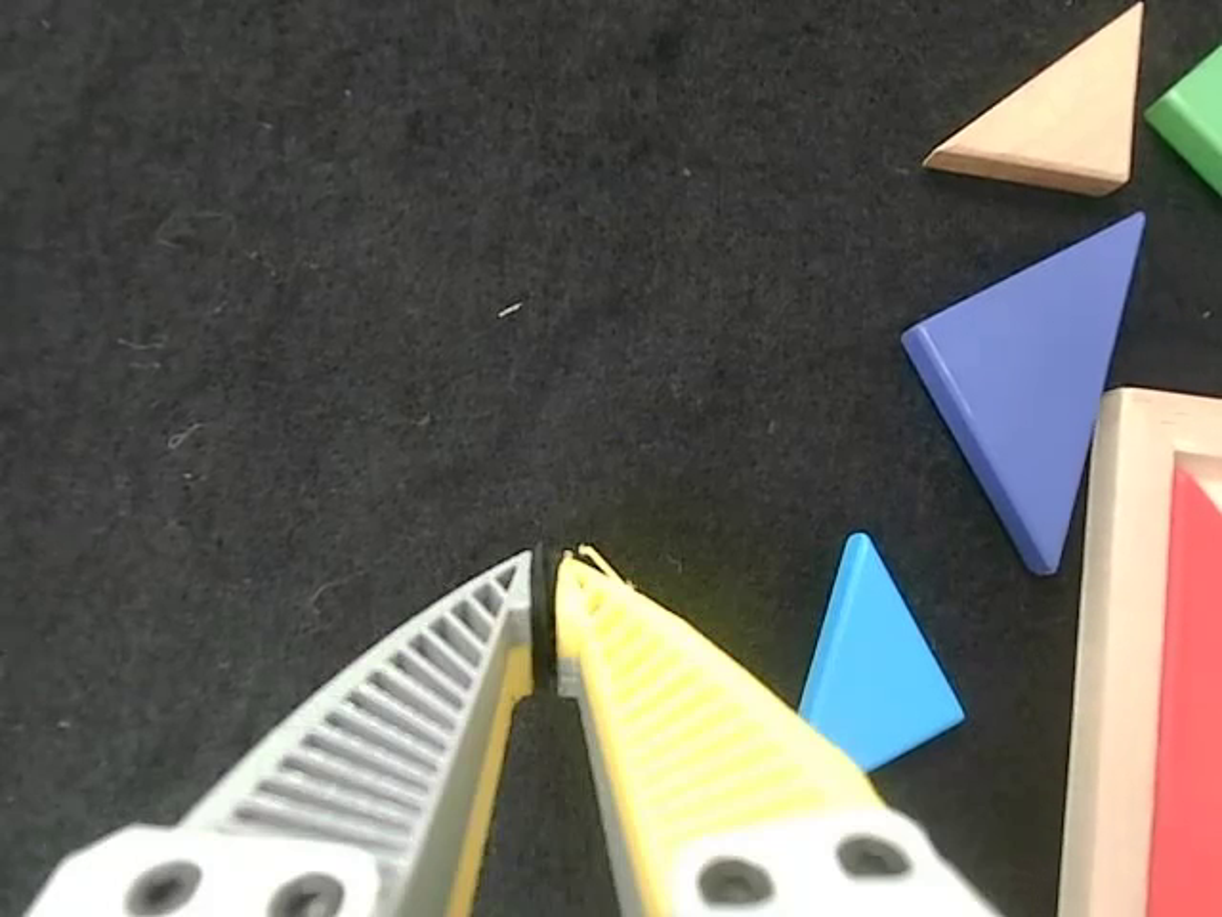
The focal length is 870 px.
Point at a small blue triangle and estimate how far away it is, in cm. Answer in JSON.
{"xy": [875, 660], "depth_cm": 14.2}
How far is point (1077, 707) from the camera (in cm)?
14.8
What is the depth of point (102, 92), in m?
0.163
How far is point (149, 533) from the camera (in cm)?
15.2
